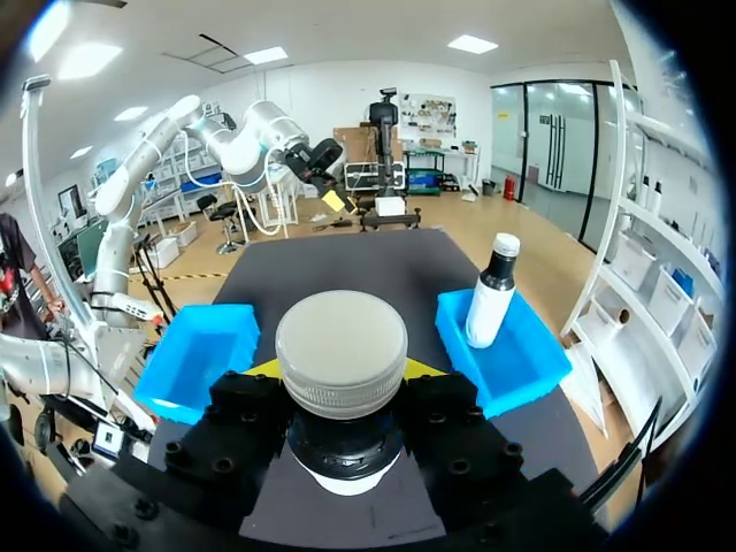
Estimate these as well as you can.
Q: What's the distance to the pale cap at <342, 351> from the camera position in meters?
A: About 0.07 m.
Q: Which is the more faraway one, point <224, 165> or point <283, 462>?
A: Point <224, 165>.
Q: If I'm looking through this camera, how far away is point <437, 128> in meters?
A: About 3.94 m.
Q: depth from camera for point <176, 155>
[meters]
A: About 3.36 m.
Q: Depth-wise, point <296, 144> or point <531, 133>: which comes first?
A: Point <296, 144>.
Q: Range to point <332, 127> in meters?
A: About 3.81 m.
